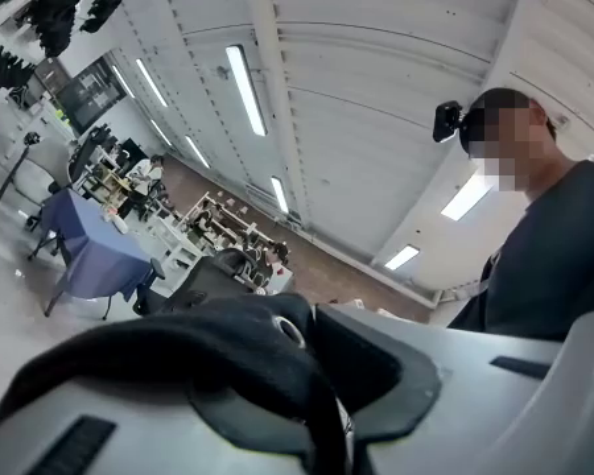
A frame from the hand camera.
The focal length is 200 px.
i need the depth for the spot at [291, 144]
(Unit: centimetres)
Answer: Approximately 283.0 cm.
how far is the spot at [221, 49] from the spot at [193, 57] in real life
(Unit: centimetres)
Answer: Approximately 90.8 cm.
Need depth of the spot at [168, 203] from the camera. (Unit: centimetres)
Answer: Approximately 539.1 cm.
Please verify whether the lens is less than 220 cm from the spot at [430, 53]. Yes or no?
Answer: Yes.
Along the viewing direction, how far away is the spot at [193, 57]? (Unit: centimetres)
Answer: Approximately 229.7 cm.
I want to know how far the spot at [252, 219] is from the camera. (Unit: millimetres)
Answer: Approximately 5388 mm.
